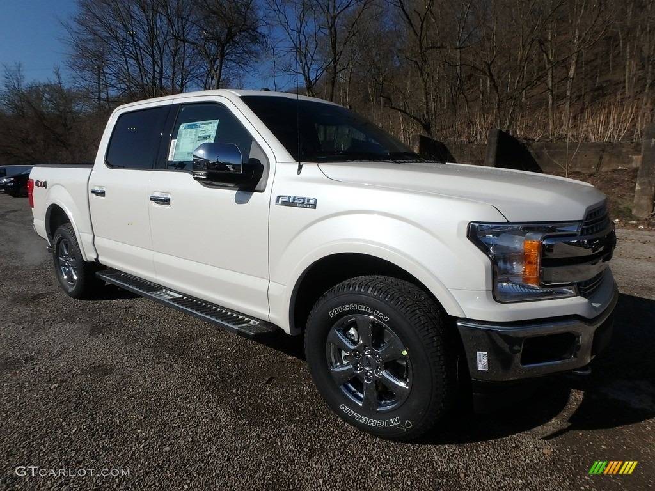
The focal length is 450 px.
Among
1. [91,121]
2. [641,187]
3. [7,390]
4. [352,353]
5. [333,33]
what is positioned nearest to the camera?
[352,353]

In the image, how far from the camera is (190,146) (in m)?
3.54

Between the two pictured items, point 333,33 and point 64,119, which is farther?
point 64,119

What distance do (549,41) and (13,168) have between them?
24.1 meters

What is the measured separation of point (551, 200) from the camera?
2.19 m

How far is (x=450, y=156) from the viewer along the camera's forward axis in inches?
484

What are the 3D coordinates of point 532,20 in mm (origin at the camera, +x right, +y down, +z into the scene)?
(5760, -6317, 12781)

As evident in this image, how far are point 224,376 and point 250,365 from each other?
0.78ft

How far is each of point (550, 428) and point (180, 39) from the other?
70.8 ft

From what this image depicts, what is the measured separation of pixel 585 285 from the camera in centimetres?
225

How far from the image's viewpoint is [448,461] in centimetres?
231

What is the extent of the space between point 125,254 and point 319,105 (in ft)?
7.13

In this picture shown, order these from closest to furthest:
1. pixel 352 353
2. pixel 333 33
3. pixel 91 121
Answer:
pixel 352 353, pixel 333 33, pixel 91 121

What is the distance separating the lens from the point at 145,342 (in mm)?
3785

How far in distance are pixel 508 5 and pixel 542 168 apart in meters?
5.30

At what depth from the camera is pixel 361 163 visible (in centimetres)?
296

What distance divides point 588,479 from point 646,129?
9091 millimetres

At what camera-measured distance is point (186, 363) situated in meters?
3.39

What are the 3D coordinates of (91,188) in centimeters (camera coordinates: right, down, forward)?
(-227, -55, 438)

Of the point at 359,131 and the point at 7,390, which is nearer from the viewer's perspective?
the point at 7,390

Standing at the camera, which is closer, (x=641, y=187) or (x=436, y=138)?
(x=641, y=187)

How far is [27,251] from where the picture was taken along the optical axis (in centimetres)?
752

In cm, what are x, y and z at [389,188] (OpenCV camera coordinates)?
(32, -30, 239)
